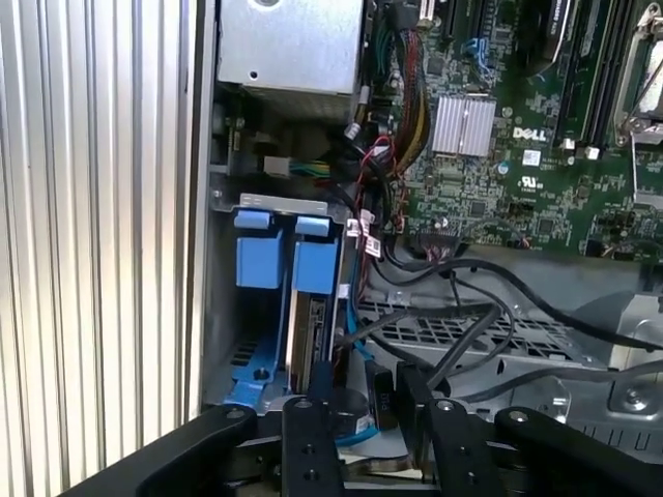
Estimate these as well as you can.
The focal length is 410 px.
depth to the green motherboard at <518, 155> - 324 mm
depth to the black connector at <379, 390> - 148 mm
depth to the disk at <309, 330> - 222 mm
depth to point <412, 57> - 249 mm
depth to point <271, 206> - 204 mm
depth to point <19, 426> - 404 mm
